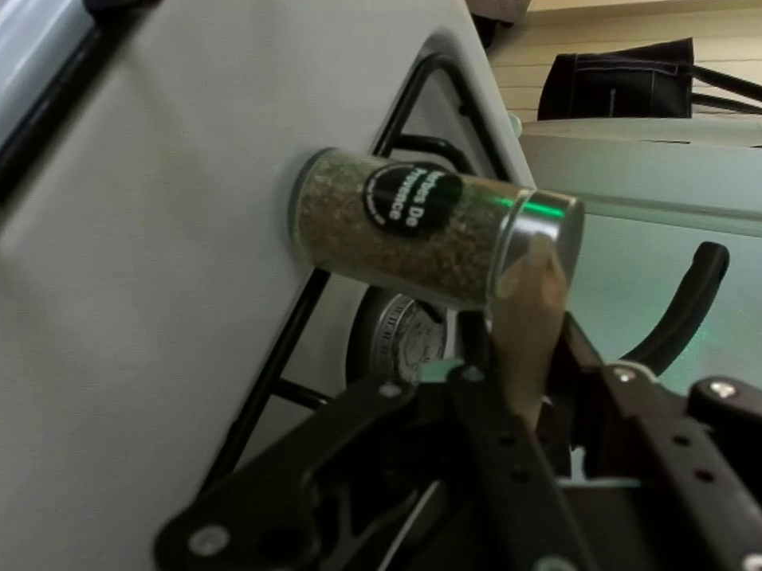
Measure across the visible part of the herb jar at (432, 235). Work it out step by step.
Physical size ~ 3.9 cm
Endpoints: (417, 298), (448, 171)
Size in pixels = sqrt((448 - 417)**2 + (298 - 171)**2) = 131 px
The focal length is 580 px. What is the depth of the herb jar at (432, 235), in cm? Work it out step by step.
Distance from the camera = focal length * physical size / size in pixels = 580 * 3.9 / 131 = 17.3 cm
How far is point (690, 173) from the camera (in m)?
0.525
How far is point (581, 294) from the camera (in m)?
0.531
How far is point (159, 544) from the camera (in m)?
0.079
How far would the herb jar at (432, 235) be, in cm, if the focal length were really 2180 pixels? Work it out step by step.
Distance from the camera = focal length * physical size / size in pixels = 2180 * 3.9 / 131 = 64.9 cm
